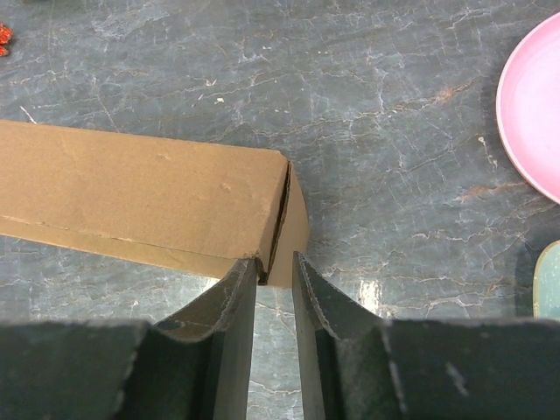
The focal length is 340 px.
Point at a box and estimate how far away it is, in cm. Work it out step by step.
Location: (185, 206)
Endpoints: (144, 262), (158, 138)
Apparent size = sqrt((158 - 144)^2 + (262 - 138)^2) = 125 px
Actual size ≈ 6.2 cm
Distance = focal length * actual size / apparent size = 340 * 6.2 / 125 = 16.9 cm
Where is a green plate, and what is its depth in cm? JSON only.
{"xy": [547, 271], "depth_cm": 27.8}
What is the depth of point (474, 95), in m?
0.329
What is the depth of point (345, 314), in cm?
8.0
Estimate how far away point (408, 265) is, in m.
0.318
